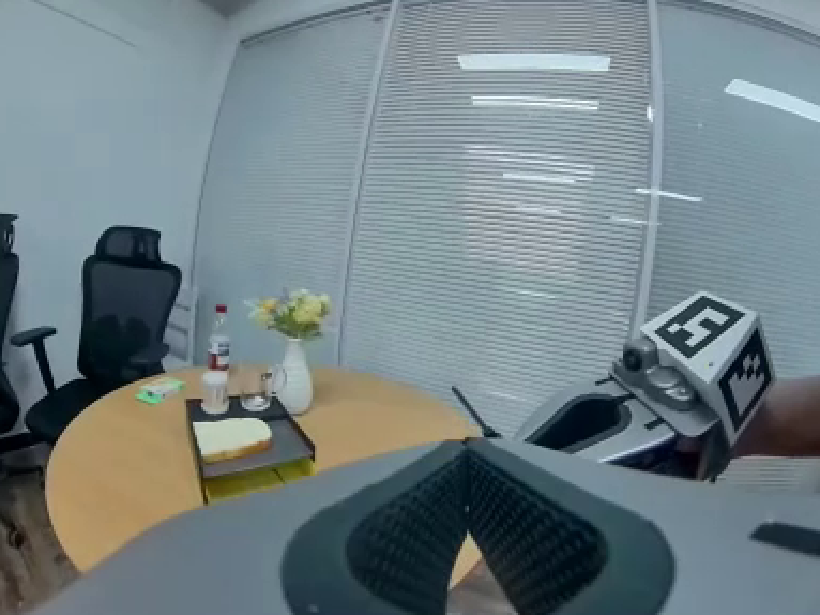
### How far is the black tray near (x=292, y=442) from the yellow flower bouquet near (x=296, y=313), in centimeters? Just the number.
32.9

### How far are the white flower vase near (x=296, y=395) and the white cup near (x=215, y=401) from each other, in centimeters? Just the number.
23.1

